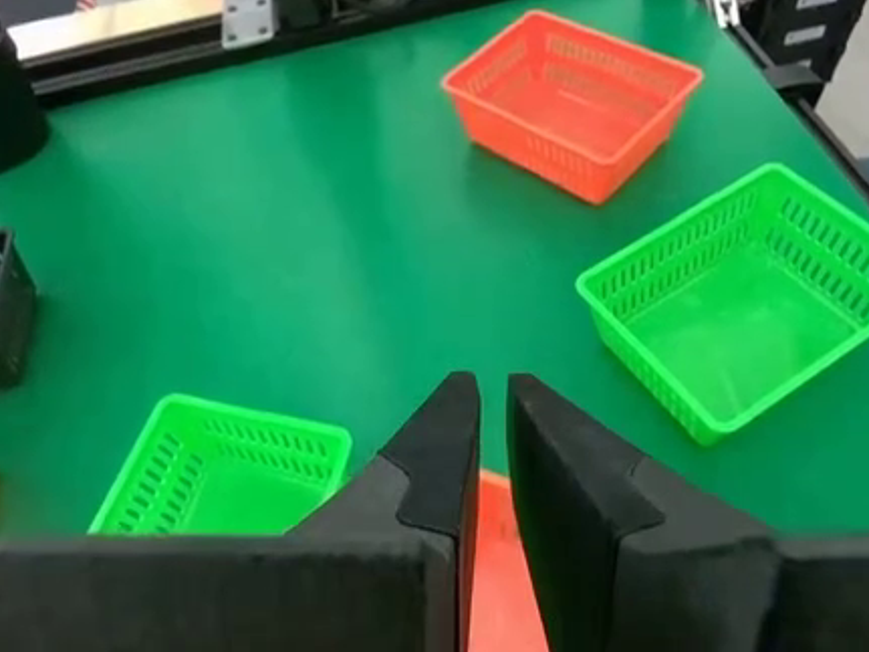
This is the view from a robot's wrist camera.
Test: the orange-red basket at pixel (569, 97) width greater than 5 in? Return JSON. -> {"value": true}
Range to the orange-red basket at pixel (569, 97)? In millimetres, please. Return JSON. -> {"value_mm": 544}
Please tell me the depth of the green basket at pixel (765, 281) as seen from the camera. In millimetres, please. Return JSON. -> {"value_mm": 414}
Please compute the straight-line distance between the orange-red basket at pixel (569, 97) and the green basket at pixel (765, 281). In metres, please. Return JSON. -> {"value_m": 0.225}
